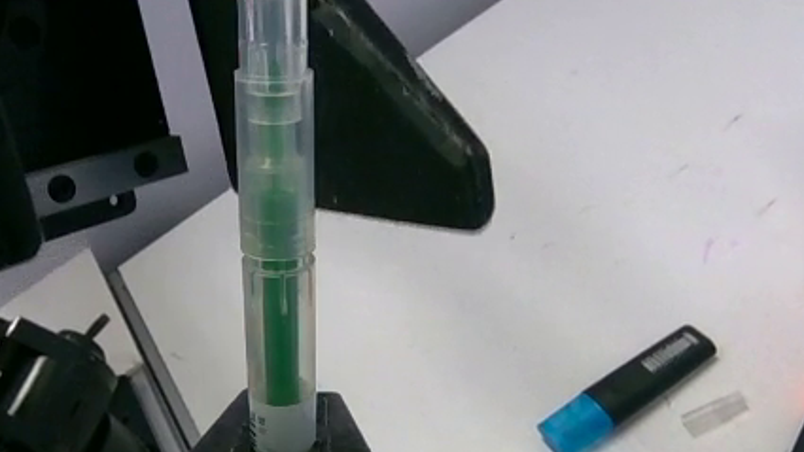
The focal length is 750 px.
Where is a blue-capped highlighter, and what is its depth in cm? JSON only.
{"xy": [587, 422], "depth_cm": 40.1}
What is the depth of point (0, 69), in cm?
14.9
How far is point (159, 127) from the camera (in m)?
0.173
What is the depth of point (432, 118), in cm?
11.2
